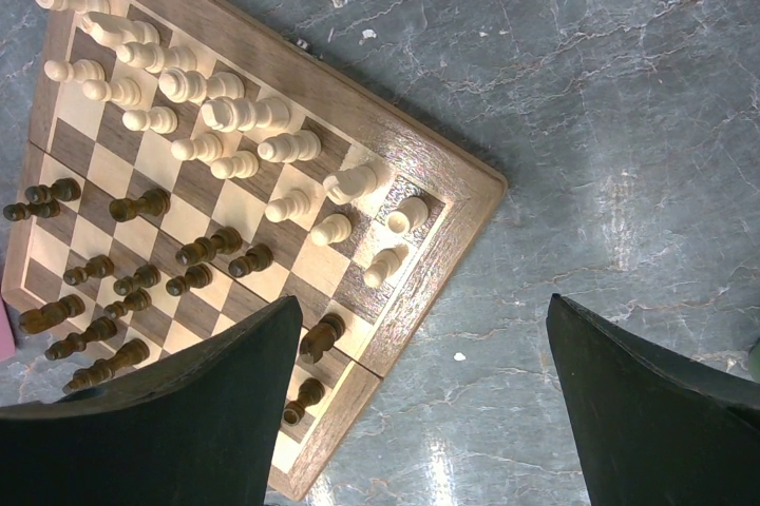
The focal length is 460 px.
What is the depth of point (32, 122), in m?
0.298
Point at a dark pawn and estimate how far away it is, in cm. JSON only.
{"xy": [152, 205], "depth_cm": 28.1}
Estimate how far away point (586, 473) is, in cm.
11.7
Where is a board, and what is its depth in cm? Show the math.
Pixel: (118, 160)
Endpoints: (33, 100), (405, 343)
Apparent span = √((405 - 33)² + (343 - 100)²) = 444 px
Real span ≈ 28.7 cm
Depth = focal length × real span / apparent span = 460 × 28.7 / 444 = 29.7 cm
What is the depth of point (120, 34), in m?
0.234
